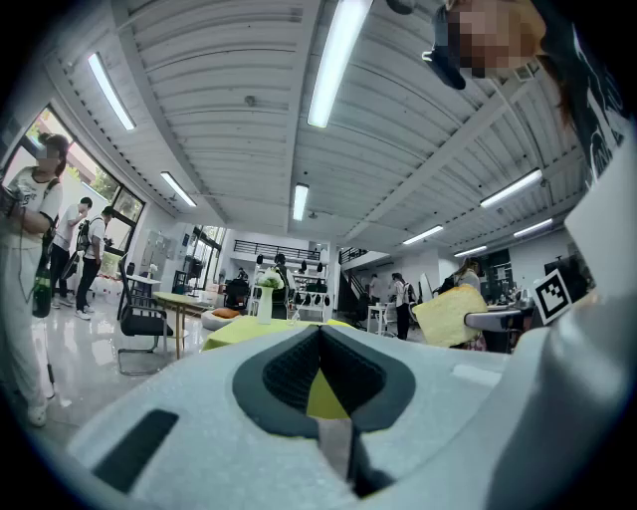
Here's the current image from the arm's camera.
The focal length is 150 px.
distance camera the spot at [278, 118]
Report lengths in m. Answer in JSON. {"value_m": 1.40}
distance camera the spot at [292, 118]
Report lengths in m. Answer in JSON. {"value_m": 1.25}
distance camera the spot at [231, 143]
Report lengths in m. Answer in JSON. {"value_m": 1.73}
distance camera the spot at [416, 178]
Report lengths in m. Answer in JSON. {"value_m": 1.98}
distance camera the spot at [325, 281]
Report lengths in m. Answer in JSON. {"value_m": 4.03}
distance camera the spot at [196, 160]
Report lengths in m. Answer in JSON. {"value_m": 1.95}
